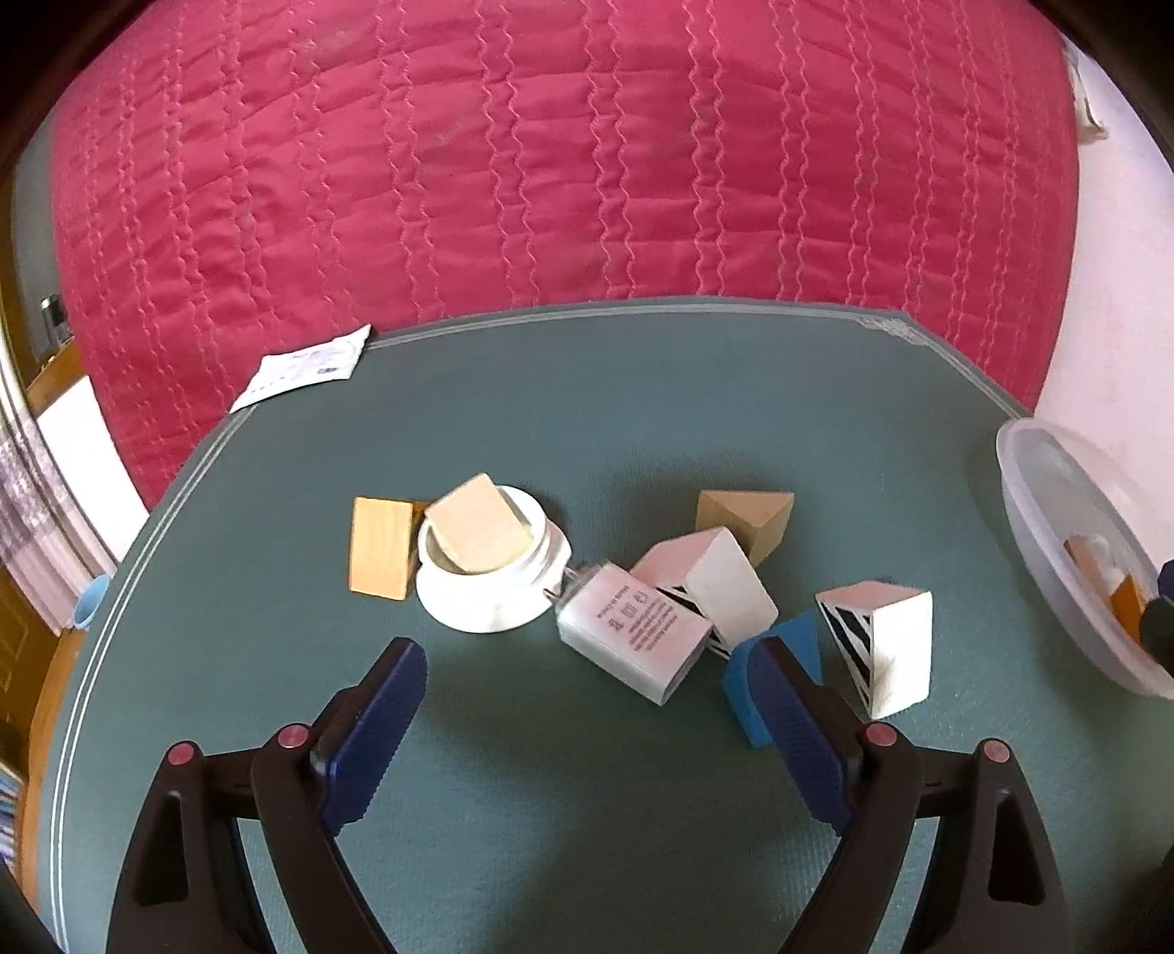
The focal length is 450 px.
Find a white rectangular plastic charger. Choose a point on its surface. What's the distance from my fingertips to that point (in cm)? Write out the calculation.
Where the fingertips would meet: at (590, 633), depth ≈ 13.1 cm
White rectangular plastic charger: at (635, 633), depth ≈ 13.7 cm
Ahead = object depth - fingertip depth = 13.7 - 13.1 = 0.6 cm
Right of the fingertips ≈ 1.4 cm
Down from the fingertips ≈ 0.2 cm
Straight-line distance = √(ahead² + right² + down²) = √(0.6² + 1.4² + 0.2²) = 1.5 cm
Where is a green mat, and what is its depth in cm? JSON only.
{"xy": [513, 410], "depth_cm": 28.1}
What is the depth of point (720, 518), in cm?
16.8
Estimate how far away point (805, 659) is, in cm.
12.6
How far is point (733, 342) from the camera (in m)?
0.346
